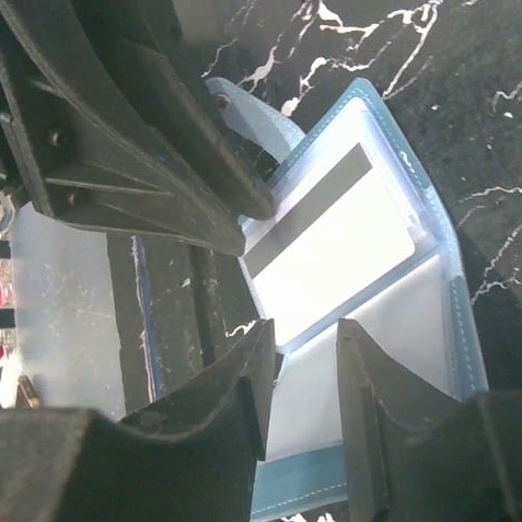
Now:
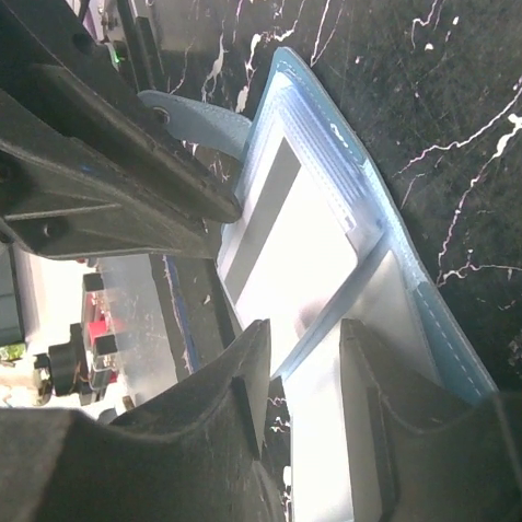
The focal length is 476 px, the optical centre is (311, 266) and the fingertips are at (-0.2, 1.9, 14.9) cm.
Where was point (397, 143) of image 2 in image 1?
[462, 179]
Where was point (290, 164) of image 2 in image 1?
[346, 177]
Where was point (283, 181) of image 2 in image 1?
[333, 190]
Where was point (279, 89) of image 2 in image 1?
[357, 110]
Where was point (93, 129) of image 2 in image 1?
[166, 118]
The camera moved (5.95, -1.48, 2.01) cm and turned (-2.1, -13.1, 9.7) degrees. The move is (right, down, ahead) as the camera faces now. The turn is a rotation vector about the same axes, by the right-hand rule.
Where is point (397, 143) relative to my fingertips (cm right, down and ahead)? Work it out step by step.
Match in image 1: (462, 179)
Lens distortion: small
With the camera's turn undone = (462, 179) rotated by (2.1, 13.1, -9.7) degrees = (574, 114)
Shift in x = 574 - 397 = 177 px
Pixels from centre = 574 - 311 = 263 px
Depth = (focal length * move right - pixels from centre * move ahead) / shift = (476 * 5.95 - 263 * 2.01) / 177 = (2832.2 - 528.63) / 177 = 2303.57 / 177 = 13.0 cm
Right of the camera = (x - centre x) * depth / focal length = (397 - 311) * 13.0 / 476 = 2.3 cm
Down from the camera = (y - centre y) * depth / focal length = (143 - 266) * 13.0 / 476 = -3.4 cm
From the fingertips = (right, down, depth) - fingertips = (2.3, -3.4, 13.0) - (-0.2, 1.9, 14.9) = (2.5, -5.3, -1.9) cm
Is that point where the fingertips would close? no
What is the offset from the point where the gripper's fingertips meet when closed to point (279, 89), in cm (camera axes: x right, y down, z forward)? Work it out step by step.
Match in image 1: (357, 110)
Lens distortion: small
With the camera's turn undone = (357, 110) rotated by (2.1, 13.1, -9.7) degrees = (441, 68)
Shift in x = 441 - 279 = 162 px
Pixels from centre = 441 - 311 = 130 px
Depth = (focal length * move right - pixels from centre * move ahead) / shift = (476 * 5.95 - 130 * 2.01) / 162 = (2832.2 - 261.3) / 162 = 2570.9 / 162 = 15.9 cm
Right of the camera = (x - centre x) * depth / focal length = (279 - 311) * 15.9 / 476 = -1.1 cm
Down from the camera = (y - centre y) * depth / focal length = (89 - 266) * 15.9 / 476 = -5.9 cm
From the fingertips = (right, down, depth) - fingertips = (-1.1, -5.9, 15.9) - (-0.2, 1.9, 14.9) = (-0.9, -7.8, 1.0) cm
Is that point where the fingertips would close? no
